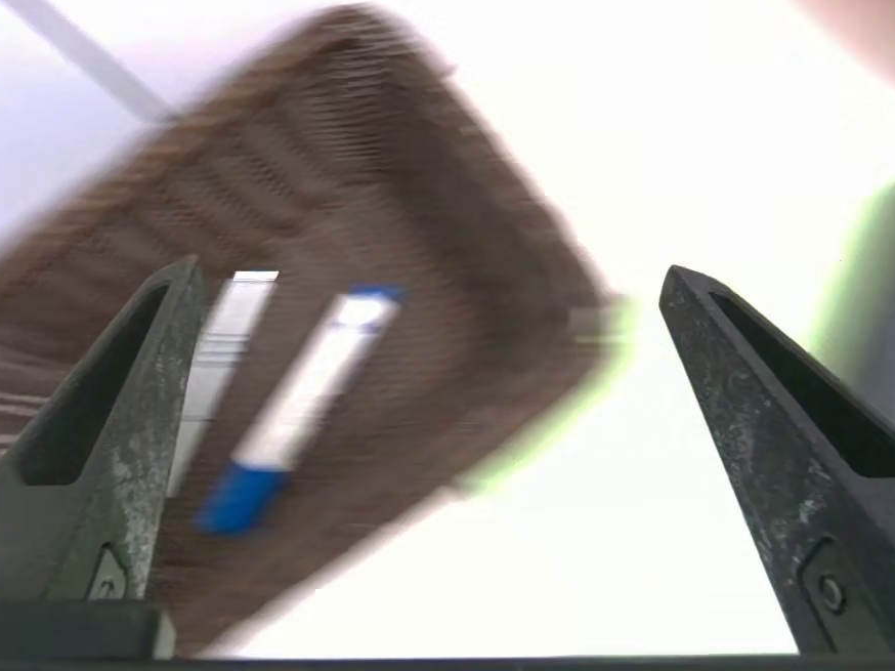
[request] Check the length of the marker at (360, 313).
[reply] 156 millimeters
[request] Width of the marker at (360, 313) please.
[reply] 31 millimeters
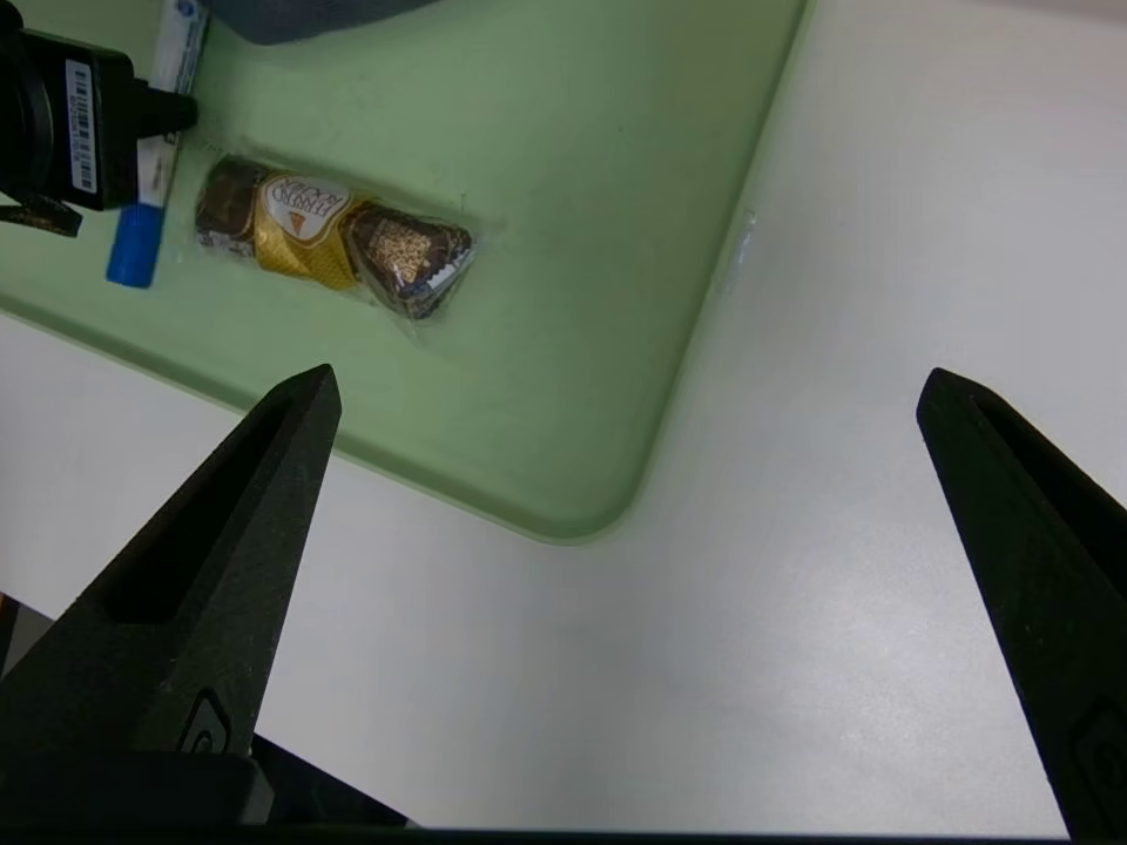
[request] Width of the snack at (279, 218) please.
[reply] 39 millimeters
